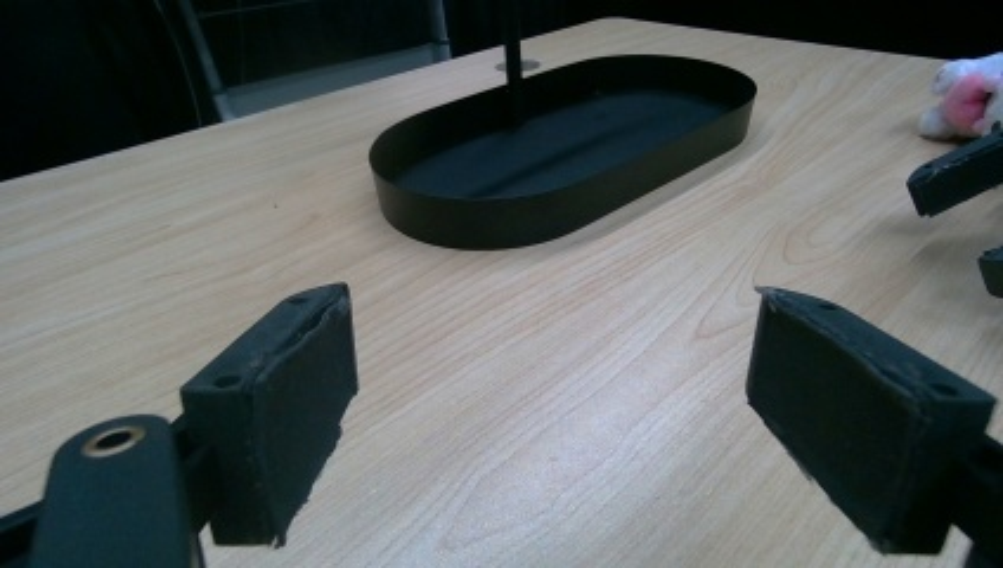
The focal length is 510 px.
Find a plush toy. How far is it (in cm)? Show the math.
Location: (966, 112)
Endpoints: (960, 60), (960, 136)
Span in pixels = 136 − 60 = 76 px
Real span ≈ 4.5 cm
Distance = focal length × real span ÷ span in pixels = 510 × 4.5 ÷ 76 = 30.2 cm
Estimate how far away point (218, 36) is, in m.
1.552
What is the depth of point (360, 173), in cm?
37.0
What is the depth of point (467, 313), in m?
0.239
